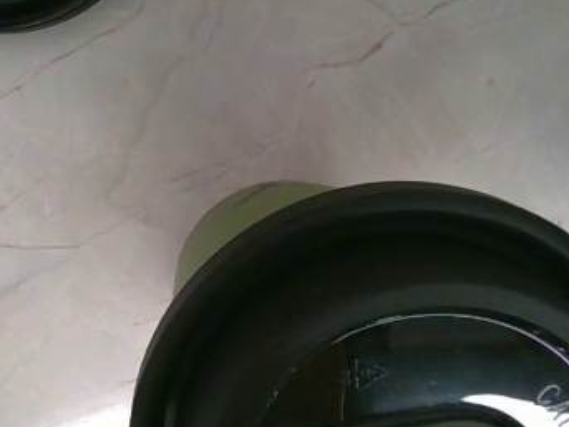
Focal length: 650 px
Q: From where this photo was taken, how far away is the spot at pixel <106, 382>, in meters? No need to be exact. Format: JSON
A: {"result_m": 0.21}
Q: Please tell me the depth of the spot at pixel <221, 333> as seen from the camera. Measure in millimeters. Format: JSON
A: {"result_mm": 98}
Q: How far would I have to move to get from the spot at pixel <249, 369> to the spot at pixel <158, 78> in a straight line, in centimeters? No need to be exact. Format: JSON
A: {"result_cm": 13}
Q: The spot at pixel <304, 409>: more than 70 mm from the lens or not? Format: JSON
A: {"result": true}
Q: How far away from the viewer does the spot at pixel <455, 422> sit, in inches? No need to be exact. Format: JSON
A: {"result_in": 4}
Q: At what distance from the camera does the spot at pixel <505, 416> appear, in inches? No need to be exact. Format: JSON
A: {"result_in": 4}
